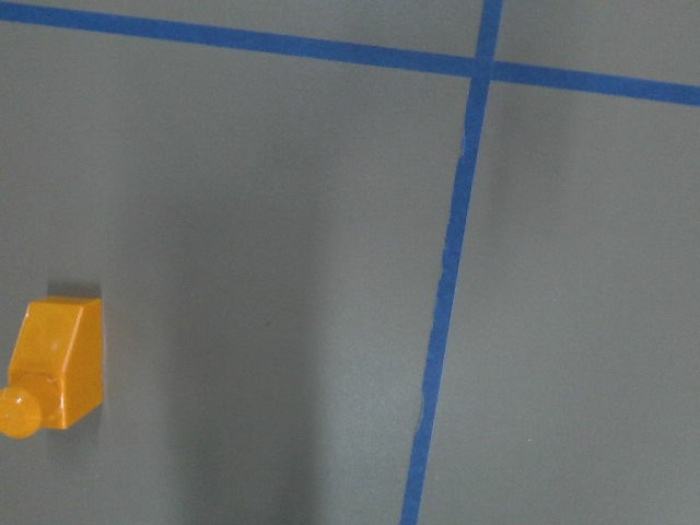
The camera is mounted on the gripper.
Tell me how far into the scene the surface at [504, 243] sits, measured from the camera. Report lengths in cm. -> 28.0
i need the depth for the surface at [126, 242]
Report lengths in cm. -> 28.8
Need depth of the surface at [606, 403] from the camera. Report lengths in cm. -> 28.9
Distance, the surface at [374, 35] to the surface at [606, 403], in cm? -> 24.2
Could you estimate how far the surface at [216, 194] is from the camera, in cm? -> 28.2
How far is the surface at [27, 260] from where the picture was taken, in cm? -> 29.2
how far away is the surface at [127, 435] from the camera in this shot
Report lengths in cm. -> 30.3
